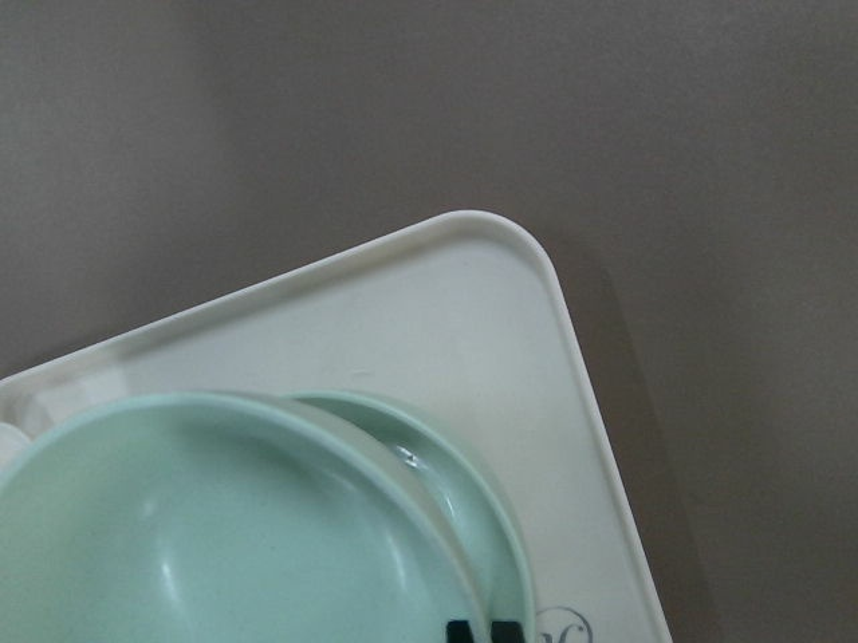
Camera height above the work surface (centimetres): 23.5
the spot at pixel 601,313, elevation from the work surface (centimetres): 0.0
